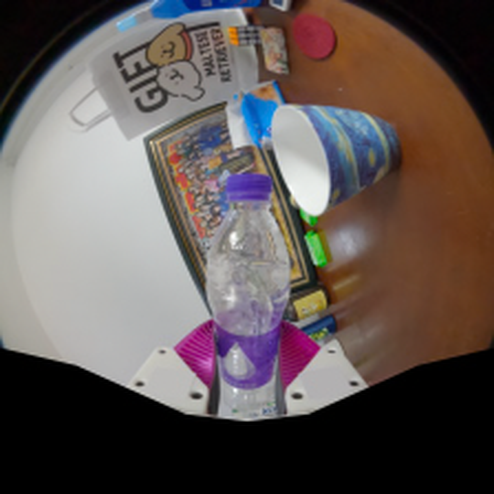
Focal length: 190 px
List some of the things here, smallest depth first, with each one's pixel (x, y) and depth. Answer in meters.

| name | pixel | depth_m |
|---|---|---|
| blue patterned paper cup | [327, 155] | 0.099 |
| framed group picture | [192, 159] | 0.488 |

